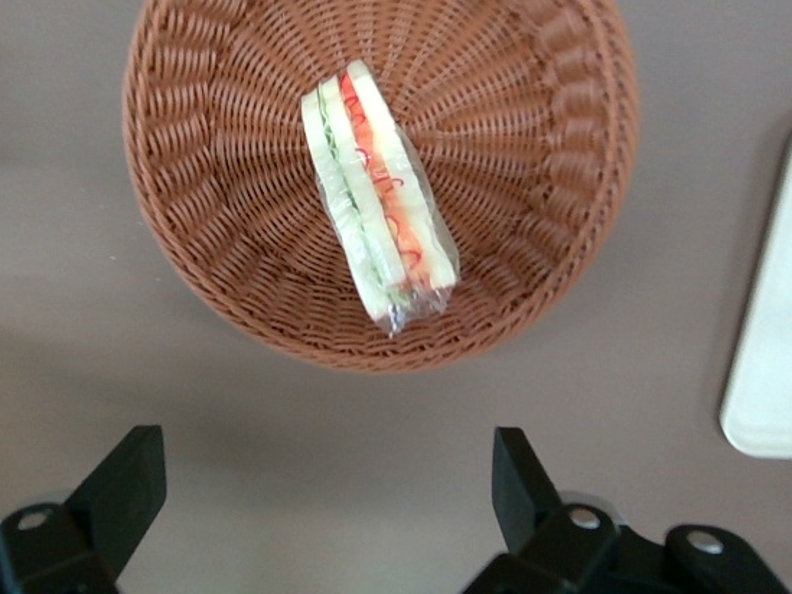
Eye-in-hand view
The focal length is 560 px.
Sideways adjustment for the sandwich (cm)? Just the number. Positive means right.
1.5

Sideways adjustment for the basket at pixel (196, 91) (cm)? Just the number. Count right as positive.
-10.0

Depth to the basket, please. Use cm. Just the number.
35.4

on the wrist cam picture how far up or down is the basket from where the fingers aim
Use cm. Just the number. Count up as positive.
12.3

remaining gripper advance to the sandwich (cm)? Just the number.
14.4

